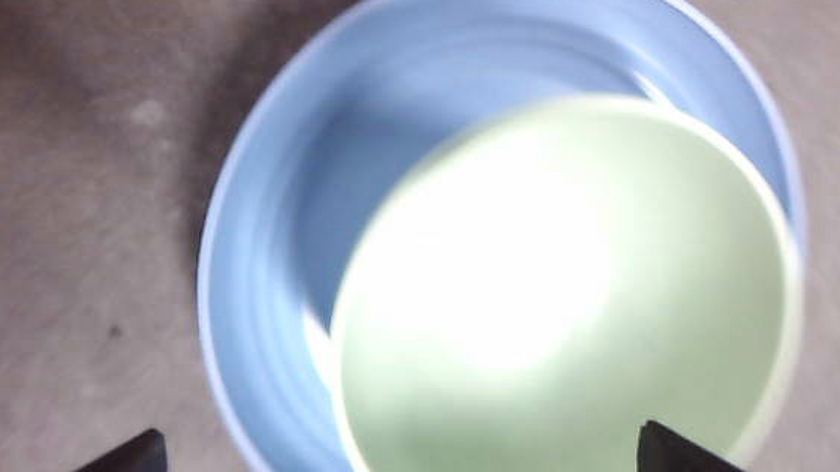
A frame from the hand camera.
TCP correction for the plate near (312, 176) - 3 cm left / 3 cm up.
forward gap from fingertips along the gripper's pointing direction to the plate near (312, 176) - 10 cm.
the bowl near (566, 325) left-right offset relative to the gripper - 5 cm right.
